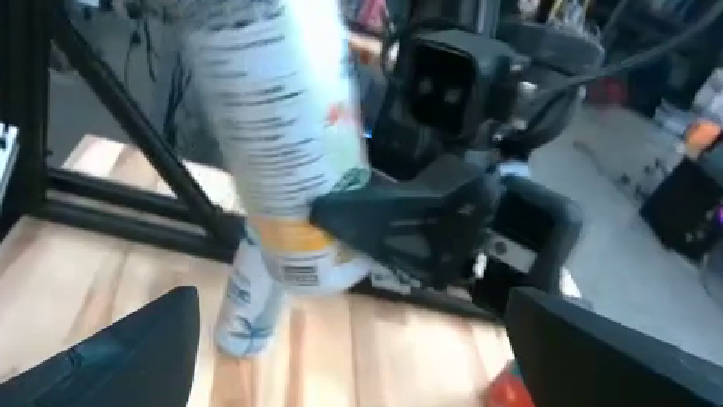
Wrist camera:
- Quick check: how far is point 675,132 from point 684,311?
1. 204 inches
2. 95 inches
- 2
- Relative to the camera, is point 684,311 farther off than point 478,246?
1. No
2. Yes
- 2
- Report the depth value at point 675,132.
1. 645 inches
2. 180 inches
3. 341 inches
- 2
- Figure out whether point 239,336 or point 44,379 is nearer the camera.
1. point 239,336
2. point 44,379
- 2
